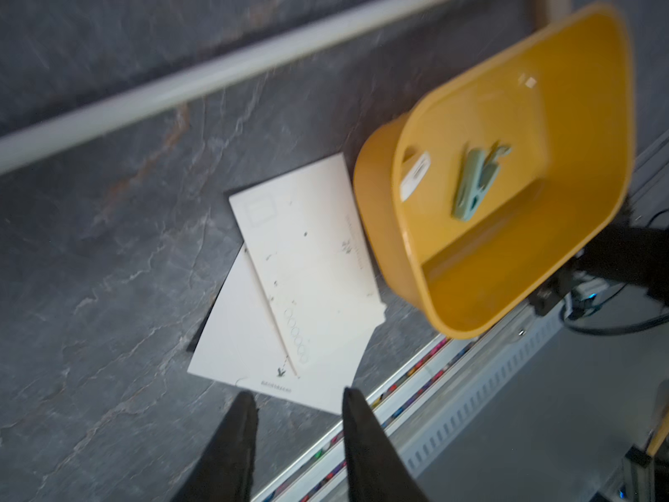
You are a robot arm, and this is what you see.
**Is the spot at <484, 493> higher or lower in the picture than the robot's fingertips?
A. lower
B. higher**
A

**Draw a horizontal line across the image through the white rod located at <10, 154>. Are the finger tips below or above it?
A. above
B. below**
B

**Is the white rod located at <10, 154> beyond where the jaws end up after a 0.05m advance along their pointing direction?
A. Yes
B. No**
A

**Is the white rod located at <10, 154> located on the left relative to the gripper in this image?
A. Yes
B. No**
A

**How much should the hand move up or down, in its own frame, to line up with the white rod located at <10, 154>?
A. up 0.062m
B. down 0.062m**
A

